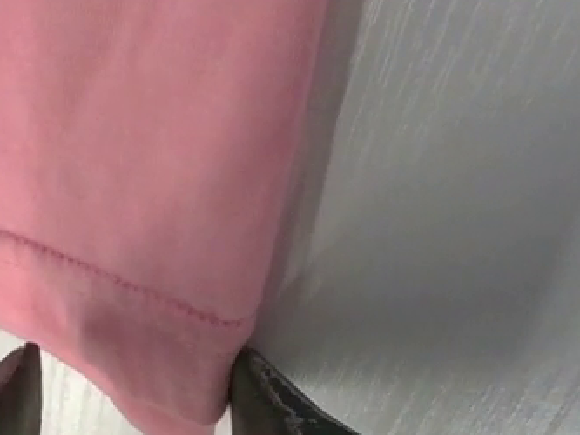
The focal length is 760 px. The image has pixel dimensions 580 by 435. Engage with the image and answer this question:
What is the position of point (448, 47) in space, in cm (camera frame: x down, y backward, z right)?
(-2.3, -11.1, 2.1)

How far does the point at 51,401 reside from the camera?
0.583ft

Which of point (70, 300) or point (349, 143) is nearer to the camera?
point (349, 143)

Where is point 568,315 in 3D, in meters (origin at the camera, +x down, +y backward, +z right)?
(0.015, -0.121, 0.041)

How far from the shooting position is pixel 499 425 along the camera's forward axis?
0.438 feet

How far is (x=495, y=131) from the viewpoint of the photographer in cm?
11.3

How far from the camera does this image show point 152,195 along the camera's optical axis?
133 mm

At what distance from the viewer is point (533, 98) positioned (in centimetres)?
11.0

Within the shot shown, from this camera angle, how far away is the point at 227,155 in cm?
12.5

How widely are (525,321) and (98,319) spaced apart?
0.08 meters

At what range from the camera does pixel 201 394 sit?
146 millimetres

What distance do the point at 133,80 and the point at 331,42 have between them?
3.4 centimetres

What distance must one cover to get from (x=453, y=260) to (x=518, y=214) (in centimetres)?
1.2

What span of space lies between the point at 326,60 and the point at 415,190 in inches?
0.95

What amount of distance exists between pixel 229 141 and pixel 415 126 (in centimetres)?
2.9

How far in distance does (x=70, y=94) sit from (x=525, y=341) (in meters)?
0.09

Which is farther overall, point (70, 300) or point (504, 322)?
point (70, 300)

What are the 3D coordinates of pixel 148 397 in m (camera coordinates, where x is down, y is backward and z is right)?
(0.037, -0.150, -0.029)

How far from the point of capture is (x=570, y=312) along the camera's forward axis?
4.75 inches

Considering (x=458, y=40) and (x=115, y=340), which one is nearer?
(x=458, y=40)

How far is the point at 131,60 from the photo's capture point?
0.12 metres
